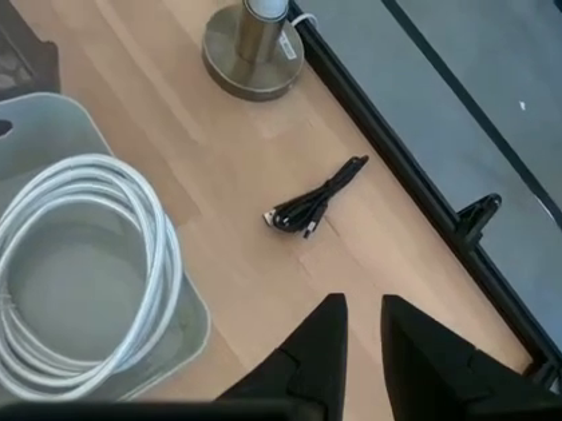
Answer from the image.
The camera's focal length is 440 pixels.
[request] how far left-right is the grey bin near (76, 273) relative to the hand
Give it in millimetres.
[reply] Left 193 mm.
[request] Tell me the along-axis distance from the gripper's tips to the grey bin. Give it in millimetres.
[reply] 192 mm.
